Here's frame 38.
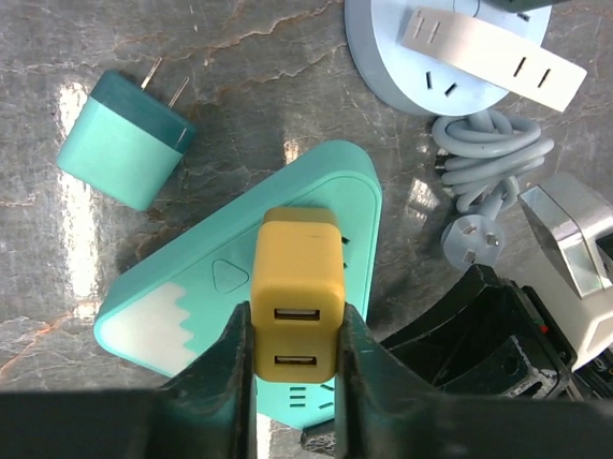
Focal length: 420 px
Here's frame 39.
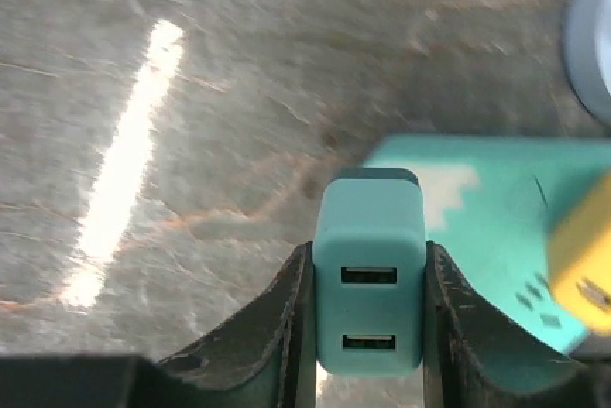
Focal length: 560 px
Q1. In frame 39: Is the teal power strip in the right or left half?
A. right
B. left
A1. A

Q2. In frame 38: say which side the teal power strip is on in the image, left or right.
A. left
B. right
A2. A

